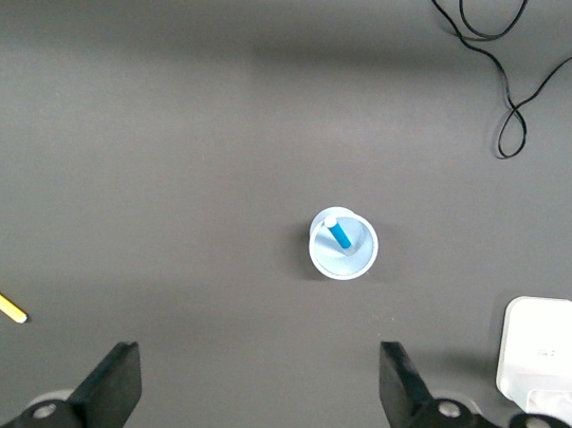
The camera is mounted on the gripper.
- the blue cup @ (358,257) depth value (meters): 0.574
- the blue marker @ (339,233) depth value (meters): 0.570
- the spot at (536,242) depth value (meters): 0.641
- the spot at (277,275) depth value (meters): 0.642
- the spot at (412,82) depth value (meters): 0.611
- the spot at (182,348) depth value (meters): 0.653
